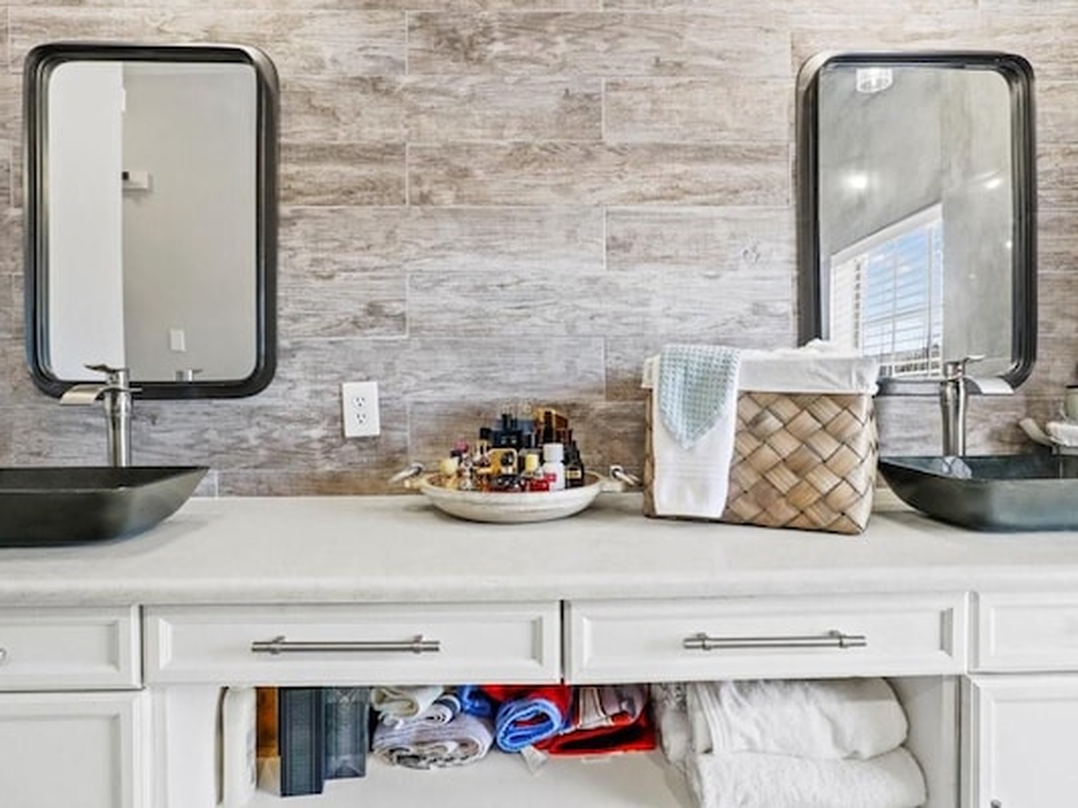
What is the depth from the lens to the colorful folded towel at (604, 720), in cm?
127.0
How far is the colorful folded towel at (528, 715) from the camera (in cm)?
125.0
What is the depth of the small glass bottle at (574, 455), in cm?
142.3
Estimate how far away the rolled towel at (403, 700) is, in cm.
125.5
